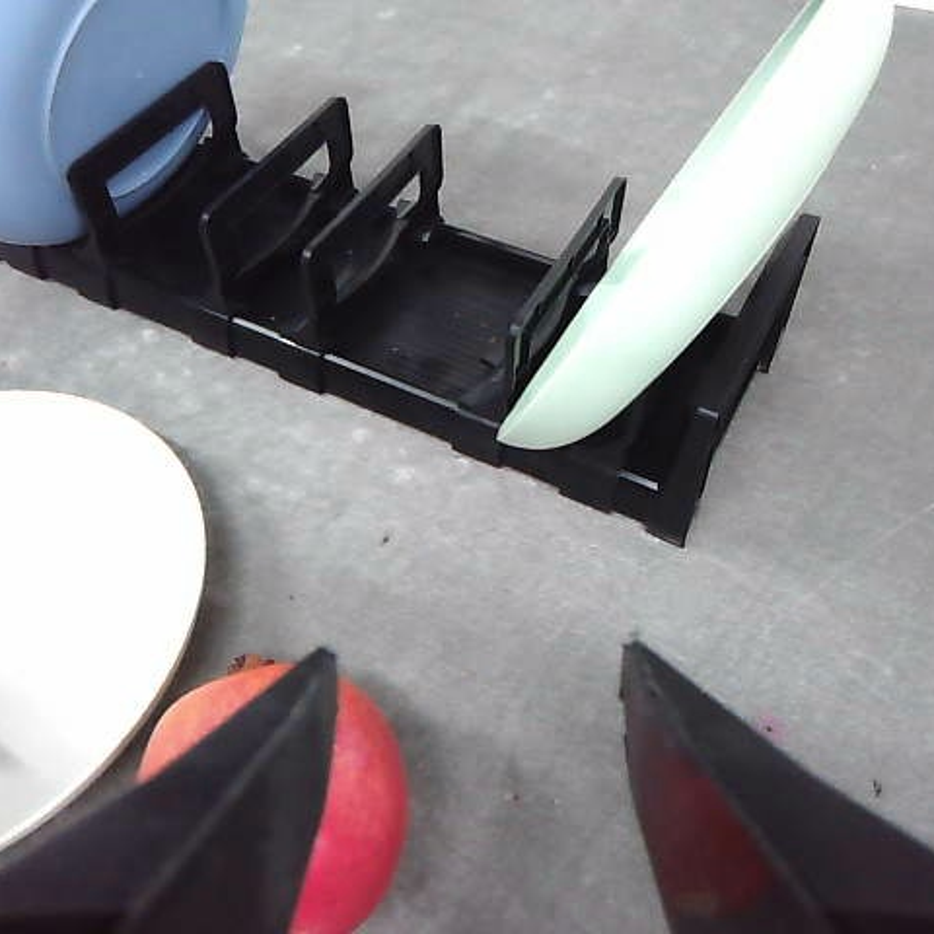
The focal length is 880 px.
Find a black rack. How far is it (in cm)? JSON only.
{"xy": [380, 306], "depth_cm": 42.8}
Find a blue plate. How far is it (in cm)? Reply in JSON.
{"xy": [22, 82], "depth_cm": 33.3}
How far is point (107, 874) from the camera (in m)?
0.071
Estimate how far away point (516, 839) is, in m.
0.285
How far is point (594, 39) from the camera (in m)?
0.587
